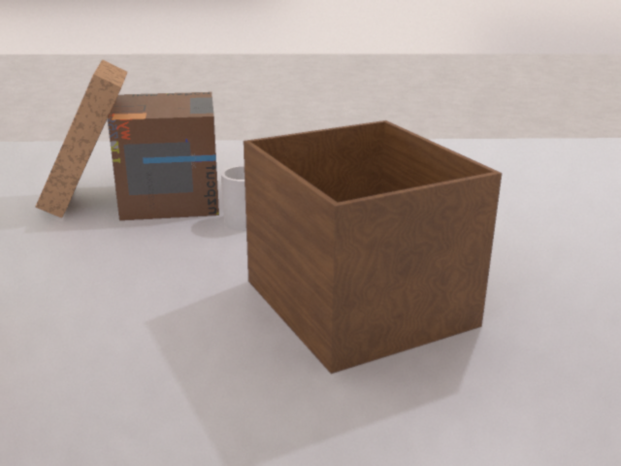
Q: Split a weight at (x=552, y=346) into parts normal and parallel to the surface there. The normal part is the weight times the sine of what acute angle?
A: 90°.
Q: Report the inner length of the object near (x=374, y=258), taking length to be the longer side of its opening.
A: 105mm.
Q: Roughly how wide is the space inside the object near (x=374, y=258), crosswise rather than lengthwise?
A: 94mm.
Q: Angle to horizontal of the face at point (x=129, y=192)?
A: 90°.
